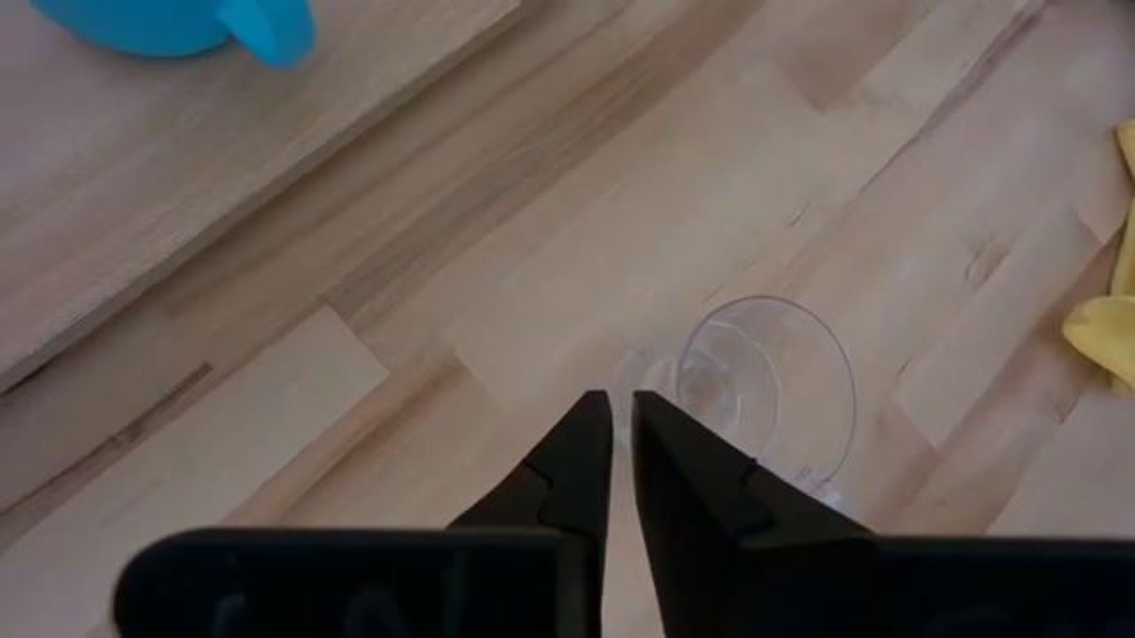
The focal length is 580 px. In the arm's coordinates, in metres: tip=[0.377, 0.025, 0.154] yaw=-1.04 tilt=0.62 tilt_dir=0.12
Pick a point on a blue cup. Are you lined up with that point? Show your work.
Blue cup: at (203, 27)
Spot straight below the gripper: (501, 439)
Error right in the image: about -0.119 m
Error up in the image: about 0.143 m
Image right, in the arm's axes = (cos(yaw), sin(yaw)) = (cos(-1.04), sin(-1.04)) = (0.506, -0.862)
Image up, in the arm's axes = (-sin(yaw), cos(yaw)) = (0.862, 0.506)
Move = error right * image right + error up * image up = -0.119 * (0.506, -0.862) + 0.143 * (0.862, 0.506) = (0.063, 0.175) m
New position = tip + move = (0.377, 0.025) + (0.063, 0.175) = (0.440, 0.200) m
Distance to move = sqrt(0.063^2 + 0.175^2) = 0.186 m
Lined up (within 0.02 m)? 0.186 >= 0.02, so no
